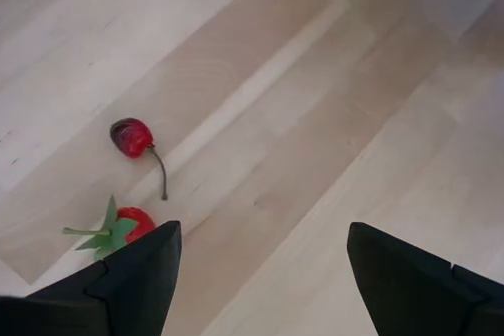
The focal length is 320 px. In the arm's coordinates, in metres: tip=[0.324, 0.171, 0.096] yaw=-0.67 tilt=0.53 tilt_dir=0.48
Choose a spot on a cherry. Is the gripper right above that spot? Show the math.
Cherry: pixel (130, 137)
Spot straight below the gripper: (216, 231)
Gap right in the image ≈ -0.053 m
Gap up in the image ≈ 0.054 m
Image right, in the arm's axes = (cos(yaw), sin(yaw)) = (cos(-0.67), sin(-0.67)) = (0.784, -0.621)
Image up, in the arm's axes = (-sin(yaw), cos(yaw)) = (0.621, 0.784)
Move = gap right × image right + gap up × image up = -0.053 × (0.784, -0.621) + 0.054 × (0.621, 0.784) = (-0.008, 0.075) m
New position = tip + move = (0.324, 0.171) + (-0.008, 0.075) = (0.316, 0.246) m
Length of the move = √((-0.008)² + 0.075²) = 0.075 m
Lined up (within 0.02 m)? 0.075 ≥ 0.02, so no
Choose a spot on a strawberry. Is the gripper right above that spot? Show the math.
Strawberry: pixel (130, 227)
Spot straight below the gripper: (216, 231)
Gap right in the image ≈ -0.050 m
Gap up in the image ≈ 0.002 m
Image right, in the arm's axes = (cos(yaw), sin(yaw)) = (cos(-0.67), sin(-0.67)) = (0.784, -0.621)
Image up, in the arm's axes = (-sin(yaw), cos(yaw)) = (0.621, 0.784)
Move = gap right × image right + gap up × image up = -0.050 × (0.784, -0.621) + 0.002 × (0.621, 0.784) = (-0.038, 0.033) m
New position = tip + move = (0.324, 0.171) + (-0.038, 0.033) = (0.286, 0.204) m
Length of the move = √((-0.038)² + 0.033²) = 0.050 m
Lined up (within 0.02 m)? 0.050 ≥ 0.02, so no
